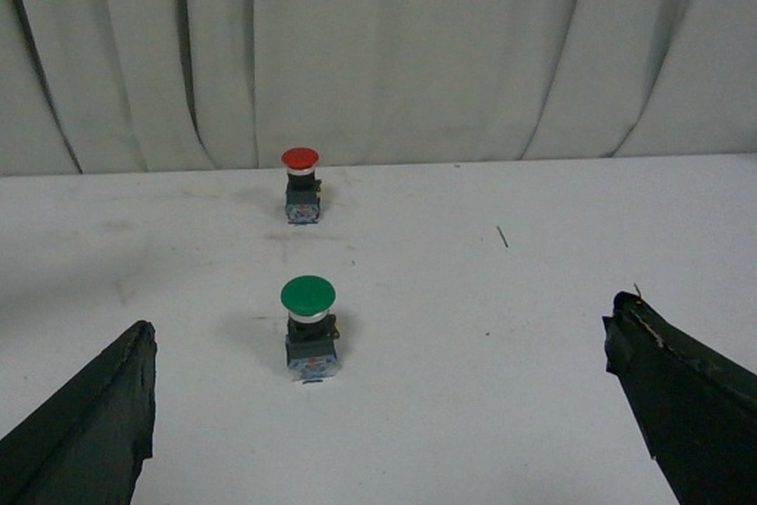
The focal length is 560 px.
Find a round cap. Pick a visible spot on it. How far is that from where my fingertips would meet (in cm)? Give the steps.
Where the fingertips would meet: at (359, 323), depth ≈ 10.0 cm
Round cap: at (307, 295), depth ≈ 38.8 cm
Ahead = object depth - fingertip depth = 38.8 - 10.0 = 28.8 cm
Right of the fingertips ≈ -1.4 cm
Down from the fingertips ≈ 4.5 cm
Total distance = √(ahead² + right² + down²) = √(28.8² + (-1.4)² + 4.5²) = 29.2 cm
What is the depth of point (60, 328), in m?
0.48
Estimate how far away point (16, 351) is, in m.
0.46
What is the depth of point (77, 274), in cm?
54.2
